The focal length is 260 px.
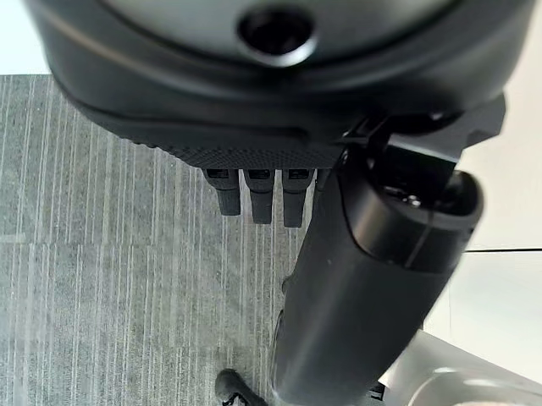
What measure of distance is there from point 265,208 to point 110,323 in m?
0.65

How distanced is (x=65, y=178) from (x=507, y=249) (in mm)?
915

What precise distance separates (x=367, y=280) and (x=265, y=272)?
58.0 cm

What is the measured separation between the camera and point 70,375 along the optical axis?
0.60 m

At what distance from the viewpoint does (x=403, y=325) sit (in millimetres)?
68

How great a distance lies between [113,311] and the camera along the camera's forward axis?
60.8cm

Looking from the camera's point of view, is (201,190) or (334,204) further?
(201,190)

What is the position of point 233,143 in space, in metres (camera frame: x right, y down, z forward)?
(-0.014, -0.019, 0.070)

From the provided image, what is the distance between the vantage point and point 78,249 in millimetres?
612

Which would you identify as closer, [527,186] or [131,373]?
[527,186]

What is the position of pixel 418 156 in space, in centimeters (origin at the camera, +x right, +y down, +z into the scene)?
(2.9, -1.2, 5.5)

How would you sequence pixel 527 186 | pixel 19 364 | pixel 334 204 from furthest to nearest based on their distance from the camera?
pixel 19 364
pixel 527 186
pixel 334 204

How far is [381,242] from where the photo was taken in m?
0.06

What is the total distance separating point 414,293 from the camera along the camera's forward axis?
2.50 inches

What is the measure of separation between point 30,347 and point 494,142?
1062mm

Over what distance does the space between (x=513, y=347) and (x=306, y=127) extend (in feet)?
1.71

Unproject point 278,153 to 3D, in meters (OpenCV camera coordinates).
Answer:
(-0.002, -0.018, 0.076)

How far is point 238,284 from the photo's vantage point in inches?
24.50

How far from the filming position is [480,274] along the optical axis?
0.45 metres

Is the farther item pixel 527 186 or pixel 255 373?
pixel 255 373

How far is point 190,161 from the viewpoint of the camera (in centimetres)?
8.5

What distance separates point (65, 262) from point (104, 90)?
74.9 cm

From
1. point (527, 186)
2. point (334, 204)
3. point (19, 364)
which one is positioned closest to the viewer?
point (334, 204)
